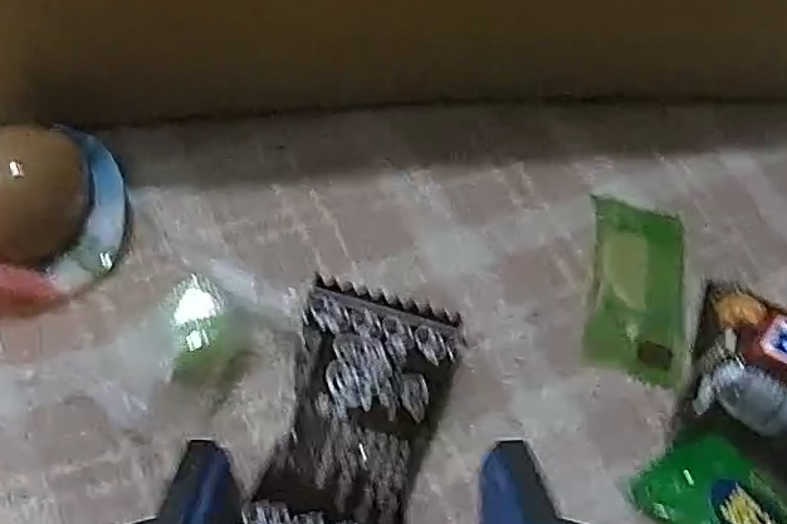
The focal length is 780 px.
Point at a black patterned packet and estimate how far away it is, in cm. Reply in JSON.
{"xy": [355, 434], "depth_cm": 12.8}
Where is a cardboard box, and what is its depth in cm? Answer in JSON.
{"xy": [374, 19], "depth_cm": 15.2}
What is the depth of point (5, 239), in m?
0.136
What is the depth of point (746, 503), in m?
0.132
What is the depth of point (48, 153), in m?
0.139
